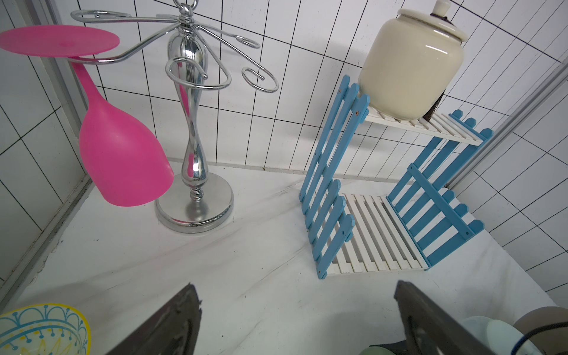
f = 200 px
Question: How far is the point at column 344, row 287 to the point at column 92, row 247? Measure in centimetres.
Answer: 43.5 centimetres

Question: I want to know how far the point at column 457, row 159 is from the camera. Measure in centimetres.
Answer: 41.7 centimetres

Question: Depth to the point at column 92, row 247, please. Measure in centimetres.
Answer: 31.2 centimetres

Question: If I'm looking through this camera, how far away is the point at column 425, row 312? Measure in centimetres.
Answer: 7.1 centimetres

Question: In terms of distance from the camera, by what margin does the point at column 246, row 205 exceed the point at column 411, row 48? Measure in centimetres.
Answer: 20.1 centimetres

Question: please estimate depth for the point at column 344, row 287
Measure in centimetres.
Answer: 38.9 centimetres

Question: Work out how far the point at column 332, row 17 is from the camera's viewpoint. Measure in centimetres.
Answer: 40.0 centimetres

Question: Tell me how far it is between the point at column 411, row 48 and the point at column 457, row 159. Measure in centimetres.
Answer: 28.1 centimetres

